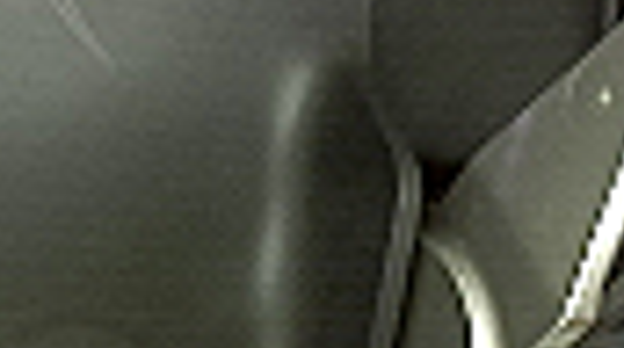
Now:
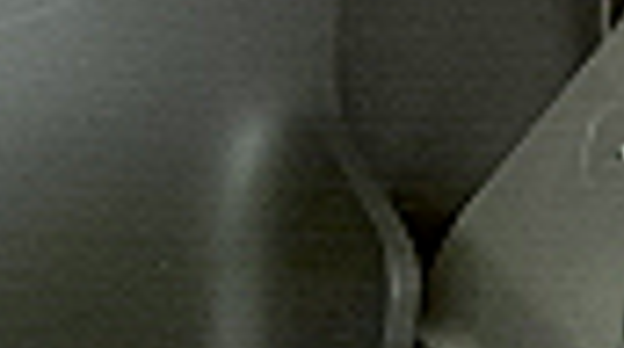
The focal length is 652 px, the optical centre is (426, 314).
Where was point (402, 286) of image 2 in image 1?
[408, 198]
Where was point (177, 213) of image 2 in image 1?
[243, 133]
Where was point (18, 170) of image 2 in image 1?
[132, 89]
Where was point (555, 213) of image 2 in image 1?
[529, 150]
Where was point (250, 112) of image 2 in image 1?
[303, 58]
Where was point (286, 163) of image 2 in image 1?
[328, 100]
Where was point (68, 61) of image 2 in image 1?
[172, 10]
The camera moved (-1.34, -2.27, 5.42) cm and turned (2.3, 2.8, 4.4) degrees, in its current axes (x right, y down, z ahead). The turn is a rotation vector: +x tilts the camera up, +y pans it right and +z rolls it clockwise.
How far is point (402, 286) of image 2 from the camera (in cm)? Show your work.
Same point in image 1: (408, 198)
Lens distortion: small
With the camera's turn undone = (408, 198) rotated by (-2.3, -2.8, -4.4) degrees = (368, 227)
Disparity in y = 227 - 286 = -59 px
Pixels from centre = 227 - 314 = -87 px
Depth = (focal length * move down - pixels from centre * move ahead) / disparity = (652 * (-2.27) - (-87) * 5.42) / (-59) = (-1480.04 - (-471.54)) / (-59) = -1008.5 / (-59) = 17.1 cm
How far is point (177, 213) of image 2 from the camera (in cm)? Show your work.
Same point in image 1: (243, 133)
Lens distortion: small
With the camera's turn undone = (243, 133) rotated by (-2.3, -2.8, -4.4) degrees = (198, 174)
Disparity in y = 174 - 213 = -39 px
Pixels from centre = 174 - 314 = -140 px
Depth = (focal length * move down - pixels from centre * move ahead) / disparity = (652 * (-2.27) - (-140) * 5.42) / (-39) = (-1480.04 - (-758.8)) / (-39) = -721.24 / (-39) = 18.5 cm
